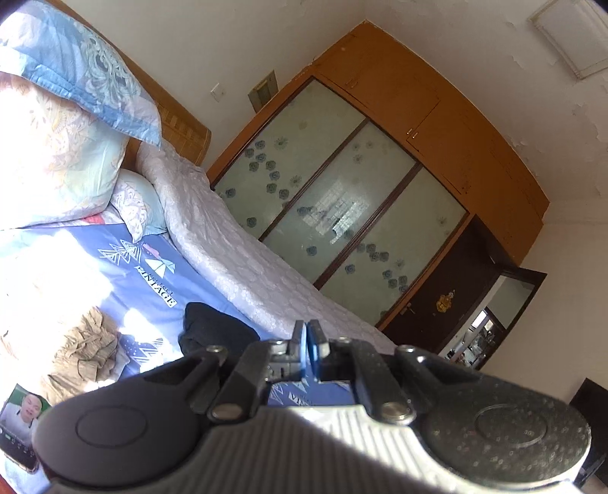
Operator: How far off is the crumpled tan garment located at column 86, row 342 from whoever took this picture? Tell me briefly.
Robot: Somewhere near 0.31m.
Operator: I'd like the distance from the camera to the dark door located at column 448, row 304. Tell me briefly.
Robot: That's 2.66m.
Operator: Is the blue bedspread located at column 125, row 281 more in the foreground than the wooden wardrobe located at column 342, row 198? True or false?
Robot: True.
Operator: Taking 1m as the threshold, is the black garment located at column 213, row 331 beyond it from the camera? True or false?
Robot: False.
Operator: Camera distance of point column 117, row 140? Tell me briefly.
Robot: I'd say 0.65m.
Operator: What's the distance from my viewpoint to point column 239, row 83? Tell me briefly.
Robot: Its depth is about 1.63m.
